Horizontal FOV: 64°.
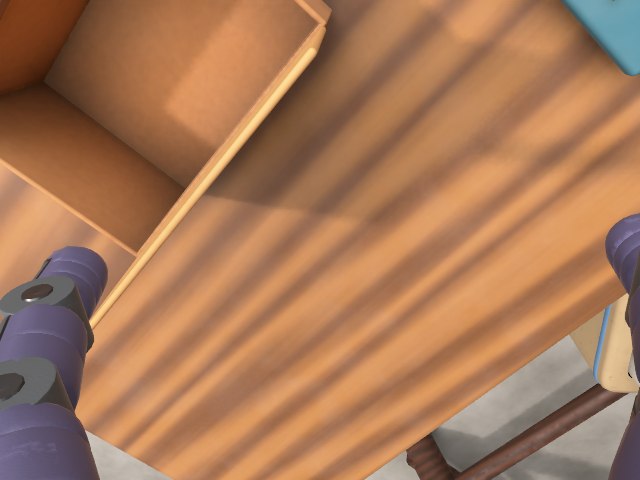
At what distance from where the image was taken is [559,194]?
0.358 meters

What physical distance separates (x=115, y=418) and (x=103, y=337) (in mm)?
96

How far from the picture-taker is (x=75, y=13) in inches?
12.06

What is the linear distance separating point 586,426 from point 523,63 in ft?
5.181

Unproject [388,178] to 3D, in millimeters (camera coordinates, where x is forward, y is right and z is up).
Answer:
(358, 48, 43)

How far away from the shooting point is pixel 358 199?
14.44 inches

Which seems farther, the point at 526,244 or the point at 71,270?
the point at 526,244

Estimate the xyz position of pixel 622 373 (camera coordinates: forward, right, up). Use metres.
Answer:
(0.855, 0.510, -0.225)

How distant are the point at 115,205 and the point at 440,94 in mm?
214

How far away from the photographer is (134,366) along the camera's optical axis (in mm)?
449

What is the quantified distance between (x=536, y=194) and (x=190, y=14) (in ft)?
0.854

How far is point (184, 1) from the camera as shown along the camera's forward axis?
1.016 ft

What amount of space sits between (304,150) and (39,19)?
6.70 inches

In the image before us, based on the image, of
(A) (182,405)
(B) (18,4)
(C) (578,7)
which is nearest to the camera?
(B) (18,4)

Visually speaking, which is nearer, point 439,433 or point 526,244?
point 526,244

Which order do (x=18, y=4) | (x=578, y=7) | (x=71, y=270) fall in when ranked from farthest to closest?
(x=578, y=7)
(x=18, y=4)
(x=71, y=270)

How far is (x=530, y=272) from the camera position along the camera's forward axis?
388mm

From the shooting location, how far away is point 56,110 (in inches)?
12.70

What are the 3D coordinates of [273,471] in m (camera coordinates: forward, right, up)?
(0.503, -0.046, -0.229)

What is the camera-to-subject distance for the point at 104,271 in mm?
138

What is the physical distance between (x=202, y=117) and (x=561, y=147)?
243 mm

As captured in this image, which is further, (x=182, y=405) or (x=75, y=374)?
(x=182, y=405)

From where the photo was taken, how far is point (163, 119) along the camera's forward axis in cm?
34.3
